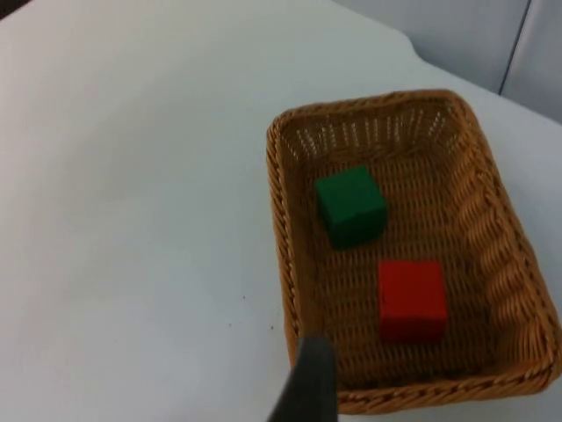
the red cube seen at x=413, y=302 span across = 5 cm
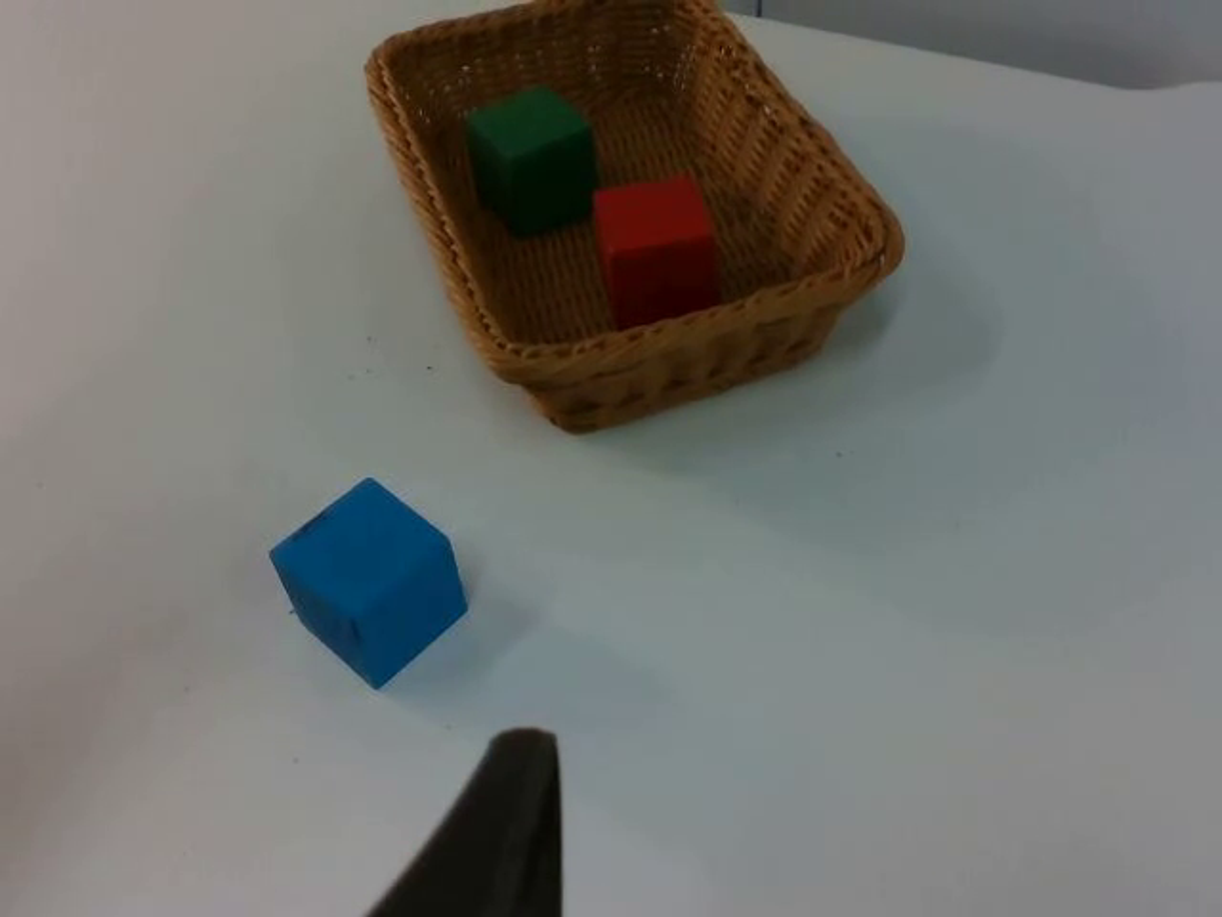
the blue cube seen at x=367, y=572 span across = 6 cm
